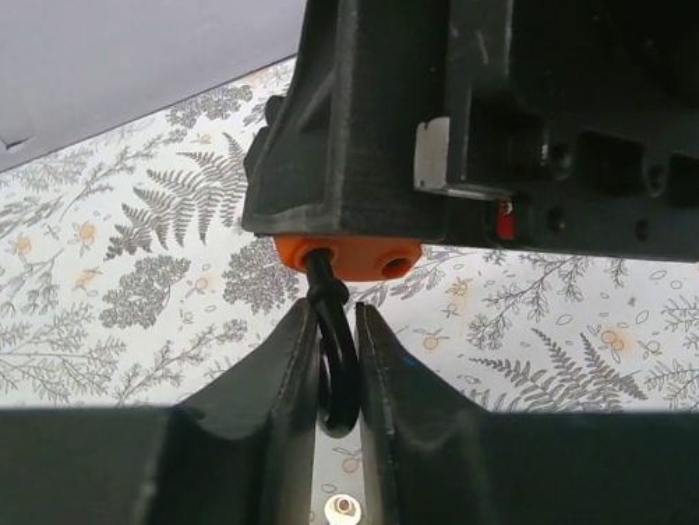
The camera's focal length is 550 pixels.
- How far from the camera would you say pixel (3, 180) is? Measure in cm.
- roughly 48.9 cm
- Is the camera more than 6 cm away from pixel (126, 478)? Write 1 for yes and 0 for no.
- 0
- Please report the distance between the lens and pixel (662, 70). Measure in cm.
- roughly 7.1 cm
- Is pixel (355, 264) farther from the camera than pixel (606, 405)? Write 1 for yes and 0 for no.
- 0
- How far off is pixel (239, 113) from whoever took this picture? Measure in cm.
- roughly 47.9 cm
